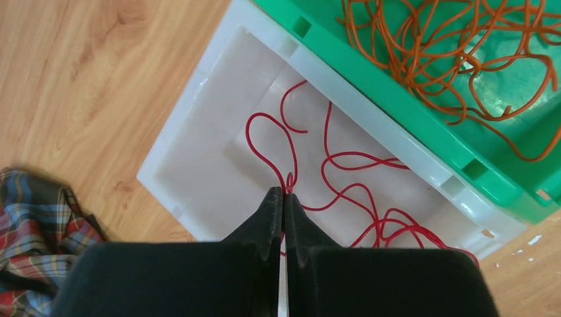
Q: Is it the spot at (476, 61) or the spot at (480, 216) that's farther from the camera? Answer in JSON.
A: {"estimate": "spot at (476, 61)"}
Q: how far between the spot at (278, 159) and the spot at (476, 61)
In centimeters, please. Answer in JSON.
A: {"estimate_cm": 13.9}
Q: From this vantage point, how far off is the spot at (431, 172) in centimeters? Answer in JSON.
A: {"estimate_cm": 11.4}
Q: is the spot at (278, 159) more distant from the lens than the spot at (193, 78)
Answer in JSON.
A: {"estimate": true}
Q: depth check: the spot at (113, 42) beyond the spot at (41, 130)? Answer in JSON.
A: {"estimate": false}
Q: What distance is there between the spot at (480, 216) and the spot at (41, 130) in centimeters? Answer in JSON.
A: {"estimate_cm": 41.1}
Q: dist the spot at (431, 172) to the spot at (193, 78) in centimeters? Answer in JSON.
A: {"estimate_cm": 11.8}
